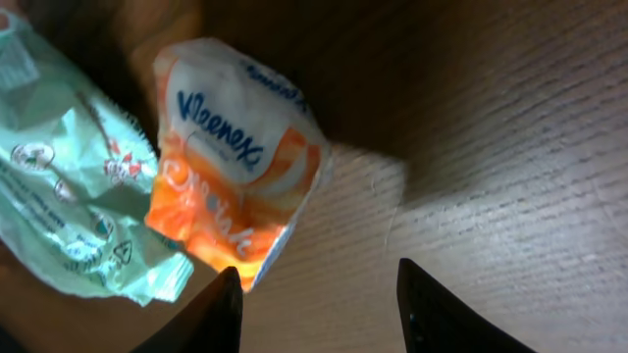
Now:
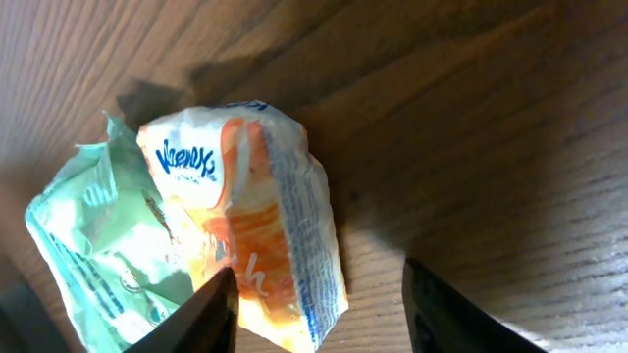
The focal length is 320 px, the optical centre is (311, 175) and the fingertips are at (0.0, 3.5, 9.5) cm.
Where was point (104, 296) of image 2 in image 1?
[38, 210]
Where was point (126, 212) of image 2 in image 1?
[49, 97]
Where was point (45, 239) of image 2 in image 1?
out of view
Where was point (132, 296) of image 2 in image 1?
[72, 210]
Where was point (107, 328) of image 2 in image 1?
[47, 249]
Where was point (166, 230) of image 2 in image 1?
[101, 134]
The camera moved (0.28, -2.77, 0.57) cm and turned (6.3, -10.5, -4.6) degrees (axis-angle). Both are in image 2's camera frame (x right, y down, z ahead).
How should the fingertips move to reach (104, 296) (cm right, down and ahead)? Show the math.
In image 1: (38, 210)
Lens distortion: small
Without the rotation = (38, 210) rotated by (-6.3, 10.5, 4.6) degrees = (121, 222)
Disparity in y = 222 - 296 = -74 px
Pixels from centre = 222 - 175 = 47 px
Depth = (focal length * move down - pixels from centre * move ahead) / disparity = (320 * (-2.77) - 47 * 0.57) / (-74) = (-886.4 - 26.79) / (-74) = -913.19 / (-74) = 12.3 cm
Right of the camera ≈ -8.1 cm
Down from the camera ≈ 4.7 cm
Offset = (right, down, depth) - fingertips = (-8.1, 4.7, 12.3) - (0.0, 3.5, 9.5) = (-8.1, 1.2, 2.8) cm
Between the fingers? no
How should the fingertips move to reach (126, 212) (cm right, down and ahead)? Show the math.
In image 1: (49, 97)
Lens distortion: small
Without the rotation = (49, 97) rotated by (-6.3, 10.5, 4.6) degrees = (144, 125)
Disparity in y = 125 - 212 = -87 px
Pixels from centre = 125 - 175 = -50 px
Depth = (focal length * move down - pixels from centre * move ahead) / disparity = (320 * (-2.77) - (-50) * 0.57) / (-87) = (-886.4 - (-28.5)) / (-87) = -857.9 / (-87) = 9.9 cm
Right of the camera = (x - centre x) * depth / focal length = (126 - 311) * 9.9 / 320 = -5.7 cm
Down from the camera = (y - centre y) * depth / focal length = (212 - 175) * 9.9 / 320 = 1.1 cm
Offset = (right, down, depth) - fingertips = (-5.7, 1.1, 9.9) - (0.0, 3.5, 9.5) = (-5.7, -2.4, 0.4) cm
Between the fingers? no
